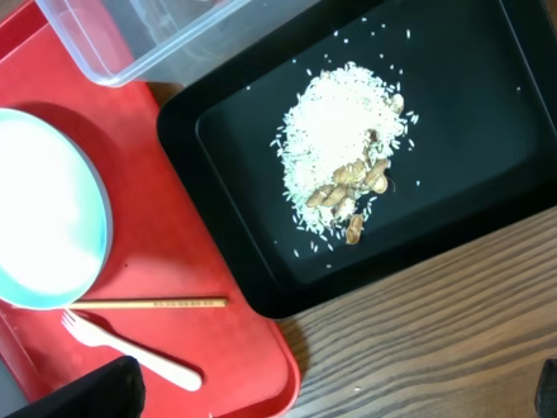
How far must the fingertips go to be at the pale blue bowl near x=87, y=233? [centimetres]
36.7 centimetres
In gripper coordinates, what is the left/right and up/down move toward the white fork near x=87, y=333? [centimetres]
Left: 25.2 centimetres; down: 19.4 centimetres
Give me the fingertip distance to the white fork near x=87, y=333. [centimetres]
40.6 centimetres
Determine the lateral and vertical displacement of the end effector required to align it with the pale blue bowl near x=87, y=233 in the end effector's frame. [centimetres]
Left: 23.5 centimetres; down: 9.1 centimetres
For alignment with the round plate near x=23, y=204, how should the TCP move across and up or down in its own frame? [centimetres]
Left: 30.1 centimetres; down: 6.9 centimetres
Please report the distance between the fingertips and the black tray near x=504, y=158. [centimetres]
25.1 centimetres
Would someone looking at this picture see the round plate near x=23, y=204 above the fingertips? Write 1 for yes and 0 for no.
1
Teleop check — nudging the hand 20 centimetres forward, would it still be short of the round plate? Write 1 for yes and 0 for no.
1
